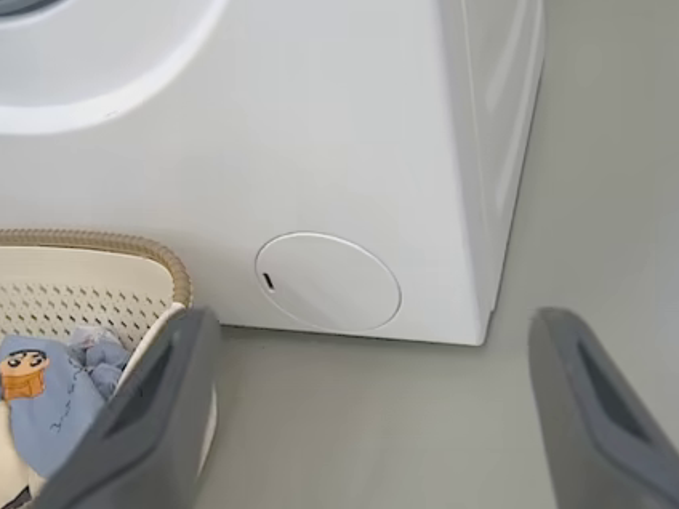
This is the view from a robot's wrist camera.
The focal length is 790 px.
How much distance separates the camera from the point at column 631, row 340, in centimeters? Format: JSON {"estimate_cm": 55.7}
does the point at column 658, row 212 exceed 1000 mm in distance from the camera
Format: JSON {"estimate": false}
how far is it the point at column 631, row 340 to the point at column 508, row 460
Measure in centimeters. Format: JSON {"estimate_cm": 12.7}
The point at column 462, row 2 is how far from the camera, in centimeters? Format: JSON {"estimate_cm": 40.3}
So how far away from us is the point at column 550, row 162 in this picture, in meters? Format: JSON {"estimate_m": 0.704}
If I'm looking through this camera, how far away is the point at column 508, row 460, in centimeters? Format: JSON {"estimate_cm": 51.3}
